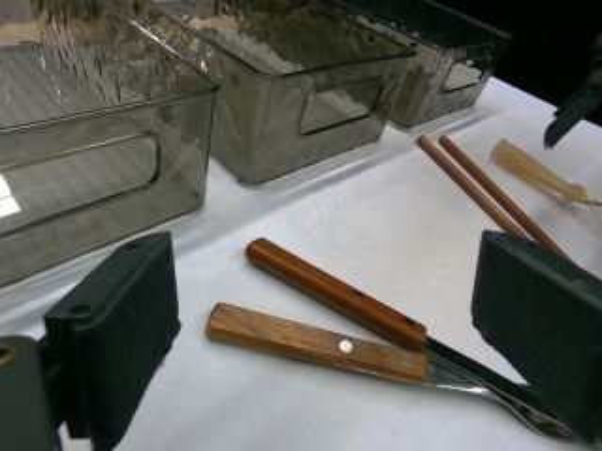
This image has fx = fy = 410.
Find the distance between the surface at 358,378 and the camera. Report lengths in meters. About 0.182 meters from the camera.
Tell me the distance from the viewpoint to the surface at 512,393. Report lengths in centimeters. It's roughly 18.5 centimeters from the lens.
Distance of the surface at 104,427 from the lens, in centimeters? Somewhere near 6.5 centimeters.
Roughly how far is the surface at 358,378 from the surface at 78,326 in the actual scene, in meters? About 0.146 meters apart.
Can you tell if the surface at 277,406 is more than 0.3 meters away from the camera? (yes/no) No
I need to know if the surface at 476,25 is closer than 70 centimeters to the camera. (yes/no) Yes
